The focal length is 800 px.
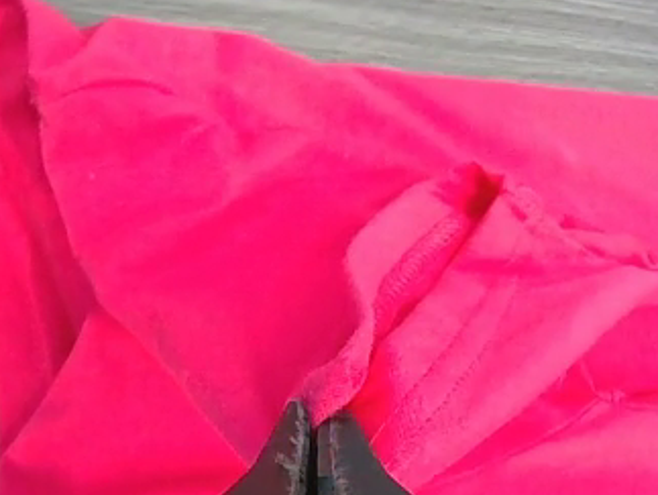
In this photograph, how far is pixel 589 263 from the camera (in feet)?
0.919

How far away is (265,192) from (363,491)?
6.97 inches

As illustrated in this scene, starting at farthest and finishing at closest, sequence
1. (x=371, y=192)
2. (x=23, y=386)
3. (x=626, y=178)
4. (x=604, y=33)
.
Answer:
(x=604, y=33) > (x=626, y=178) > (x=371, y=192) > (x=23, y=386)

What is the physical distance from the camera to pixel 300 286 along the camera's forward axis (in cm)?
25.4

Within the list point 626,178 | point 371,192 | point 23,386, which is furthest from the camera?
point 626,178

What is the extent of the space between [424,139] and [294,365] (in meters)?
0.104

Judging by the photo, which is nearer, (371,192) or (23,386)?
(23,386)

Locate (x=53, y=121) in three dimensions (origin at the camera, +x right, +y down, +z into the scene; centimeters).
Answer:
(-8.6, -3.9, 25.5)

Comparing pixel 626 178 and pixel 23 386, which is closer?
pixel 23 386

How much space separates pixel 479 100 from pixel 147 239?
0.467ft

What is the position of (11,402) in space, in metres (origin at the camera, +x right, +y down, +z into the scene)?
(-0.098, 0.048, 0.243)

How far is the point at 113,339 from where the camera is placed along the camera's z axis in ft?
0.811

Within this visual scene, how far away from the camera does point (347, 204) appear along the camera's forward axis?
0.276 metres

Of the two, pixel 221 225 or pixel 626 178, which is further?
pixel 626 178

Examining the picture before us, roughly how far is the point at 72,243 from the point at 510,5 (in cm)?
20.3

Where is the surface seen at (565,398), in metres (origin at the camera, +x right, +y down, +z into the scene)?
(0.087, 0.055, 0.289)

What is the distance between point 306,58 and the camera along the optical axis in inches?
12.15

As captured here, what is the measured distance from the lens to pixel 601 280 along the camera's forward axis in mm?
273

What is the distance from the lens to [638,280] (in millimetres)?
280

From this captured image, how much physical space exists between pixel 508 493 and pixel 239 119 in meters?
0.161

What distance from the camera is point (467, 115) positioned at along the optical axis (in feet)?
1.015

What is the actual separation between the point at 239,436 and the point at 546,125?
17.8cm

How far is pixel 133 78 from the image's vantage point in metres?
0.262
